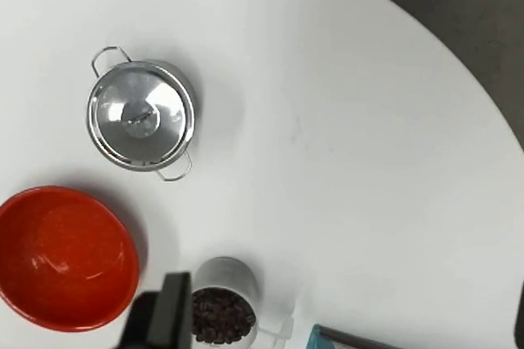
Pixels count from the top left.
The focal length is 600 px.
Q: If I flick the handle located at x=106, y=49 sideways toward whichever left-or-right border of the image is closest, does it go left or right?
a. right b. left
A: b. left
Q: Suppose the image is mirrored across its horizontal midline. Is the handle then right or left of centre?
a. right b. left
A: b. left
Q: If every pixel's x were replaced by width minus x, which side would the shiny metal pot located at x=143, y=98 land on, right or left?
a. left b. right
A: b. right
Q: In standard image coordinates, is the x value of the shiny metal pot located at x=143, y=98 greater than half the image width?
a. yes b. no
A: b. no
